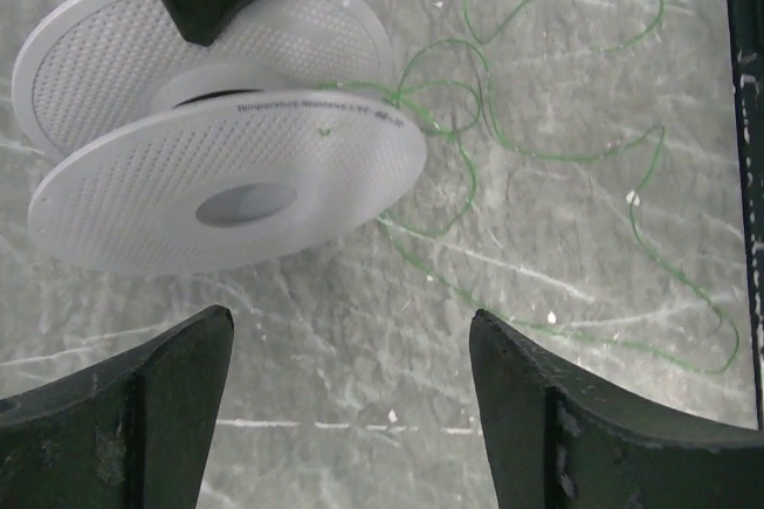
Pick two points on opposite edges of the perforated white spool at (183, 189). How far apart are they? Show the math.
Physical span ≈ 18.1 cm
Endpoints: (30, 215), (424, 149)
Span in pixels = √((424 - 30)² + (215 - 149)²) = 399 px
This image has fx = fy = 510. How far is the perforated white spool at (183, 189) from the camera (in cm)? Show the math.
Distance from the camera = focal length × physical span / span in pixels = 510 × 18.1 / 399 = 23.1 cm
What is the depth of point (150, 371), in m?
0.10
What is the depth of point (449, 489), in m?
0.38
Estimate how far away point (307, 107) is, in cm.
19.2
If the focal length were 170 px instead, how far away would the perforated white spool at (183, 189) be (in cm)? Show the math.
Distance from the camera = focal length × physical span / span in pixels = 170 × 18.1 / 399 = 7.7 cm
